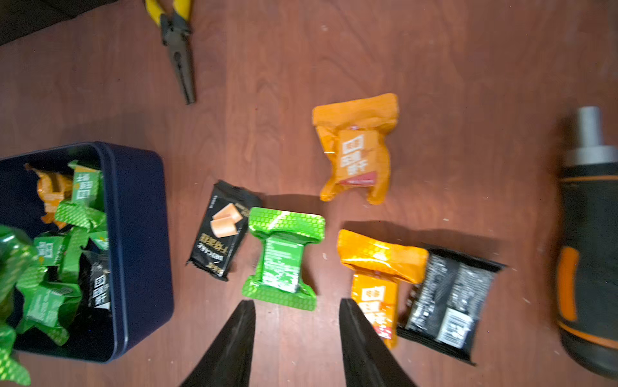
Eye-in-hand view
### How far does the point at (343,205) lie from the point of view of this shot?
7.6 inches

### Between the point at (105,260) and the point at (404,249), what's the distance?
11.4 inches

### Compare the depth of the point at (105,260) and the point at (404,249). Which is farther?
the point at (105,260)

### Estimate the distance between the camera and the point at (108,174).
7.3 inches

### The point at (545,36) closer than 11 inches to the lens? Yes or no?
yes

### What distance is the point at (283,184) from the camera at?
8.1 inches

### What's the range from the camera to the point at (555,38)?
6.2 inches

